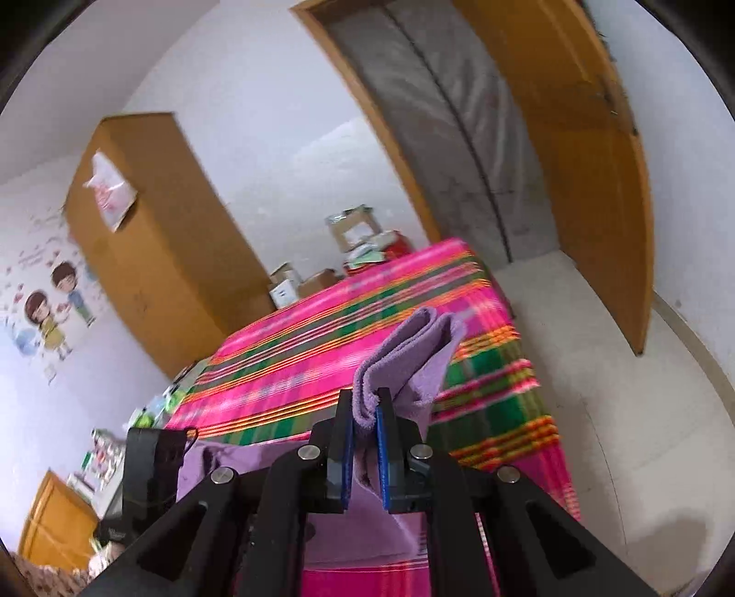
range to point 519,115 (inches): 44.9
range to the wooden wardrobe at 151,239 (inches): 38.7
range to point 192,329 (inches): 49.2
